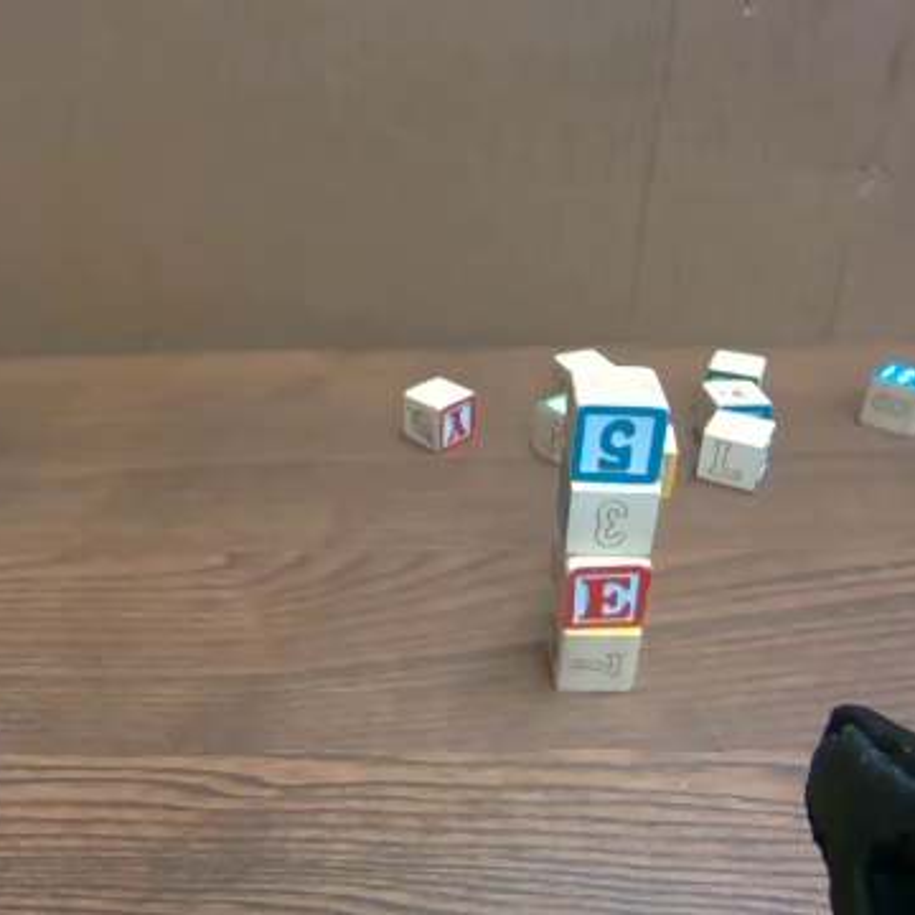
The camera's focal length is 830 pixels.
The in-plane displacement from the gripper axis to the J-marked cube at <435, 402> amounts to 1 inch right and 4 inches down.
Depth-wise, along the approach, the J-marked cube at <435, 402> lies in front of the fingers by 14 inches.
